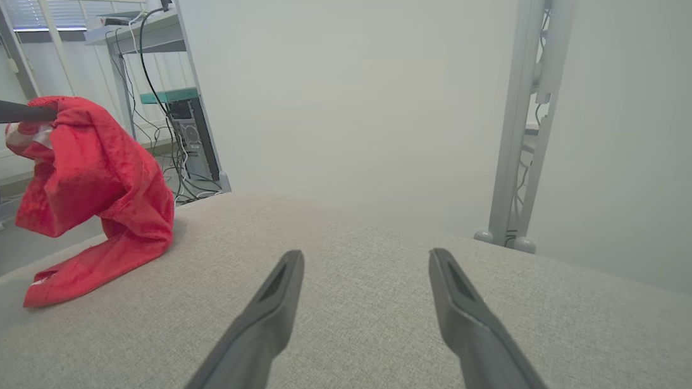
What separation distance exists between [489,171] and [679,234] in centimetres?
29.8

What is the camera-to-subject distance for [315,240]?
0.383m

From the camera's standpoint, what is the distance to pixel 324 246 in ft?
1.196

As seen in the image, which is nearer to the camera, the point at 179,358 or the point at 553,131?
the point at 179,358

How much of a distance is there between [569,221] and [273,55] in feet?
2.534

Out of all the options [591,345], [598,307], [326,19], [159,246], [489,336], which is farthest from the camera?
[326,19]

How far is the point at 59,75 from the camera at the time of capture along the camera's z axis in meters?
1.664

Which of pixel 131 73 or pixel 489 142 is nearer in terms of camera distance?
pixel 489 142

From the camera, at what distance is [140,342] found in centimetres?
24.5

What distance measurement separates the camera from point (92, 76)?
174.5 centimetres

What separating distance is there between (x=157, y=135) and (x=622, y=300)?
6.916 ft

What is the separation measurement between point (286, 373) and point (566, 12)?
1.920ft

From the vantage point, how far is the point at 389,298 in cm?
26.6

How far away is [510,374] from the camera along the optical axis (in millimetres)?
59

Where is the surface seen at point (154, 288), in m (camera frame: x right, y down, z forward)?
(-0.188, 0.093, 0.310)

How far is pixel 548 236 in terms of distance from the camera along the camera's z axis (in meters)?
0.563

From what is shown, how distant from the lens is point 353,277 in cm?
29.8

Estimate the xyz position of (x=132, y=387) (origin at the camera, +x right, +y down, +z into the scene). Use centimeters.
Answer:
(-14.5, 13.1, 20.9)

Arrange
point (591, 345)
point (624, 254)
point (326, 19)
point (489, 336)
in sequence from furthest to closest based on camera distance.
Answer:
point (326, 19) > point (624, 254) > point (591, 345) > point (489, 336)

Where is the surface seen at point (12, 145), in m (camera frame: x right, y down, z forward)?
(-0.352, -0.052, 0.331)

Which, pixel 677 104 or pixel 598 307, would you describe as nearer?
pixel 598 307

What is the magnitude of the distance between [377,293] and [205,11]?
0.983 m

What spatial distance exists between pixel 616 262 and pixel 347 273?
0.504 m
